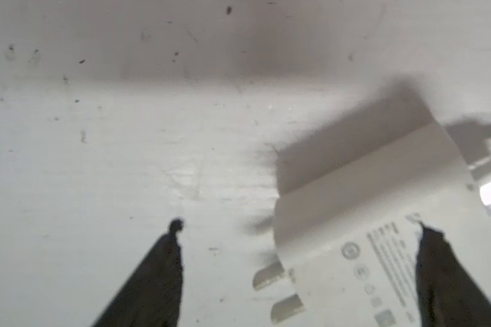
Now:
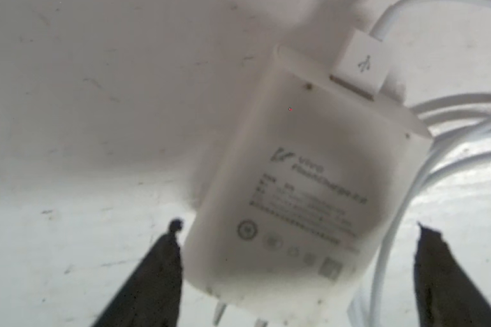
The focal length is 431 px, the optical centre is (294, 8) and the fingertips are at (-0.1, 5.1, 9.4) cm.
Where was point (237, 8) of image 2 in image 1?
[406, 101]
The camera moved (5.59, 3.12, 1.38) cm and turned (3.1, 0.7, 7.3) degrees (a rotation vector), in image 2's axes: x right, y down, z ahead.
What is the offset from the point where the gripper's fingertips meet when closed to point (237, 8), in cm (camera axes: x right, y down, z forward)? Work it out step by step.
In image 1: (406, 101)
Lens distortion: small
Without the rotation = (406, 101) rotated by (-3.1, -0.7, -7.3) degrees = (414, 110)
Shift in x = 414 - 237 = 177 px
Pixels from centre = 414 - 294 = 120 px
Depth = (focal length × move right - pixels from centre × move ahead) / shift = (431 × 5.59 - 120 × 1.38) / 177 = (2409.29 - 165.6) / 177 = 2243.69 / 177 = 12.7 cm
Right of the camera = (x - centre x) × depth / focal length = (237 - 294) × 12.7 / 431 = -1.7 cm
Down from the camera = (y - centre y) × depth / focal length = (8 - 8) × 12.7 / 431 = 0.0 cm
From the fingertips = (right, down, depth) - fingertips = (-1.7, 0.0, 12.7) - (-0.1, 5.1, 9.4) = (-1.6, -5.1, 3.3) cm
Between the fingers? no
